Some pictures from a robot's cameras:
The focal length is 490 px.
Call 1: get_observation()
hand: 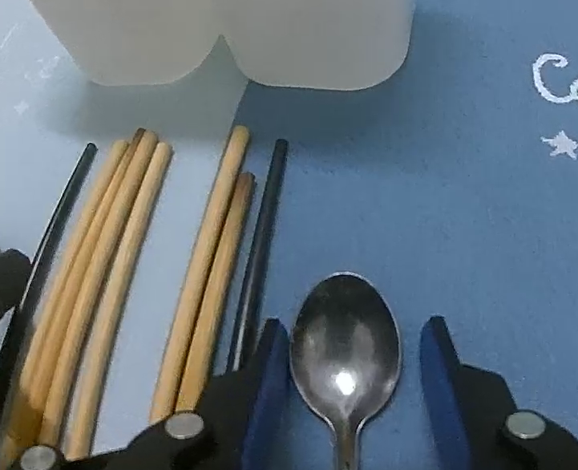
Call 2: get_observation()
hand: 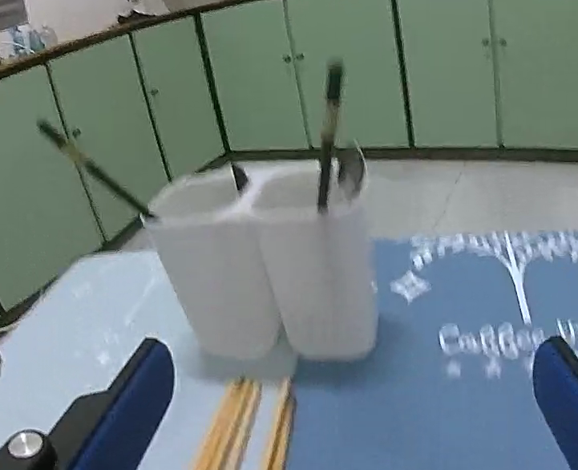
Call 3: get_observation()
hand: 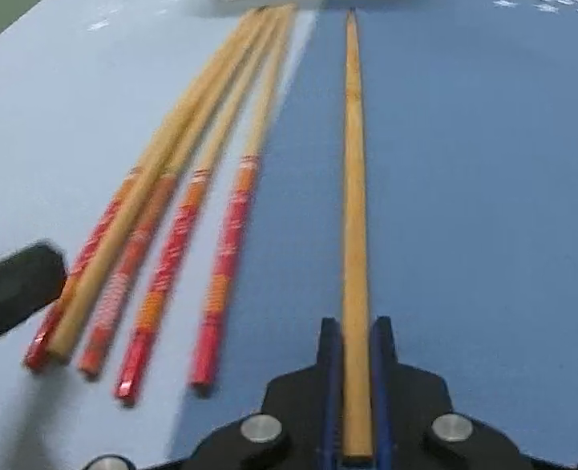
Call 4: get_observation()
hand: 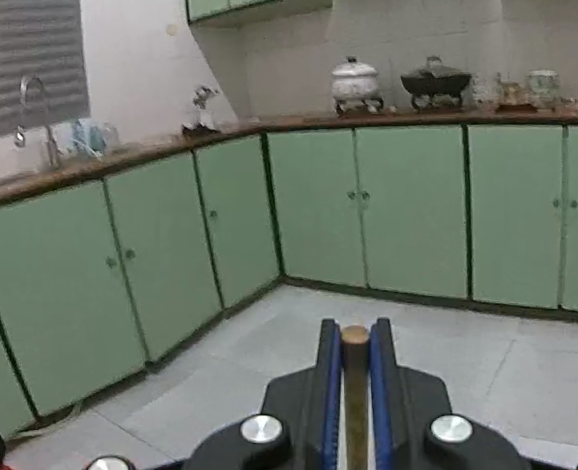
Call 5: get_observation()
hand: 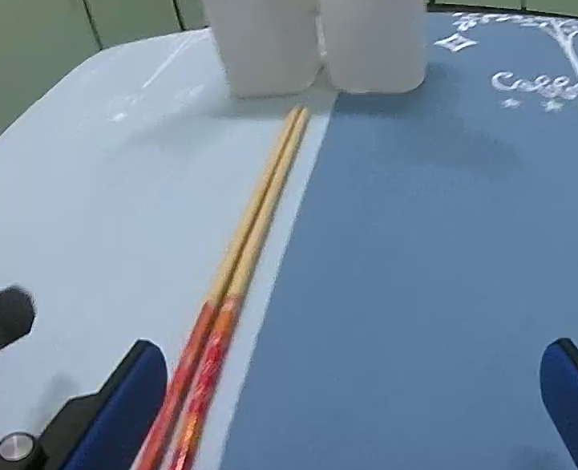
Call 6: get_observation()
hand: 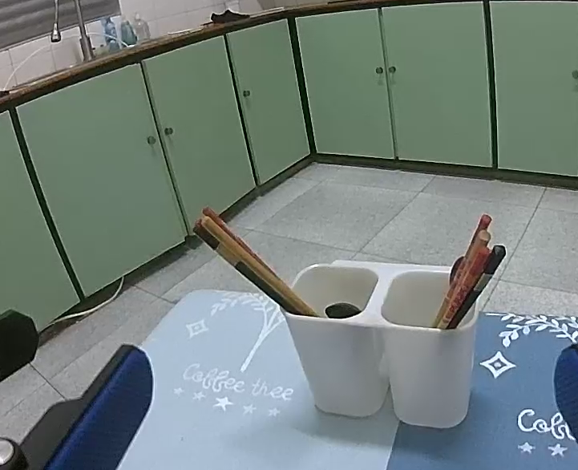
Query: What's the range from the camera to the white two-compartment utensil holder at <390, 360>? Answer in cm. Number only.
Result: 36.9
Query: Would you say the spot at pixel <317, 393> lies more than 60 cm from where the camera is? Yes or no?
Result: no
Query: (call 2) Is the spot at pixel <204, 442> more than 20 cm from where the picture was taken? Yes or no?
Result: yes
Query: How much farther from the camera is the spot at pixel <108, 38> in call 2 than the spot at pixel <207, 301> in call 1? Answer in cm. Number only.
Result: 156.0
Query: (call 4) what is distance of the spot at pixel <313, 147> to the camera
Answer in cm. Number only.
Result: 209.5
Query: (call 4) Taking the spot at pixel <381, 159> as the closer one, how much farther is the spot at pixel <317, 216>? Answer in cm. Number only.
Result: 28.9
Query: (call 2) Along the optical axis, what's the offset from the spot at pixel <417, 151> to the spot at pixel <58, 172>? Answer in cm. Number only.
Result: -38.8
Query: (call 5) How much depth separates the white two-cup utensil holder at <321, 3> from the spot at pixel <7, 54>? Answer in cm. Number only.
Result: 100.1
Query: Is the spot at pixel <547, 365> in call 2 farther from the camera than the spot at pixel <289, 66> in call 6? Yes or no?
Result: no
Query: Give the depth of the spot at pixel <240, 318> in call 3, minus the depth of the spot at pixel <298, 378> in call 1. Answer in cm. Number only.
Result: 2.1
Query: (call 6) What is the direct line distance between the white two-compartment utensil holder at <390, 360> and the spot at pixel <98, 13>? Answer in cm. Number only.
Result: 217.0
